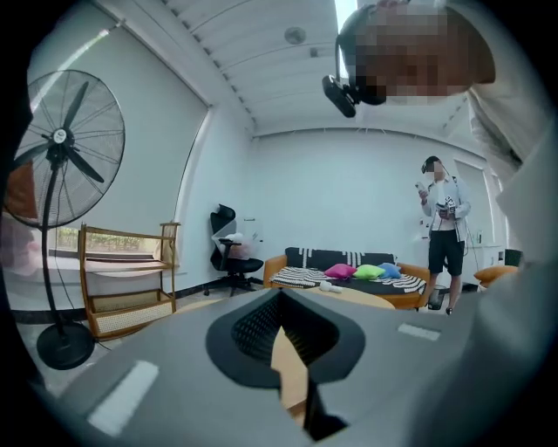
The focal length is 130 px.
Q1. distance from pixel <262, 222> to pixel <317, 261> in feet? Leave out the unit.
A1. 3.4

Q2. Guess how far pixel <221, 141> is from the lens. In feet, please. Leave out the unit.
A2. 5.3

Q3. For this photo, is pixel <262, 222> or pixel <358, 229> closer to the camera?
A3. pixel <358, 229>

Q4. What's the camera depth reading for pixel <206, 150> in feet? Leave out the unit.
A4. 4.5

Q5. When you look at this photo, can you tell me which of the two, pixel <317, 261> or pixel <239, 168>, is positioned farther away from the camera that took it?
A5. pixel <239, 168>

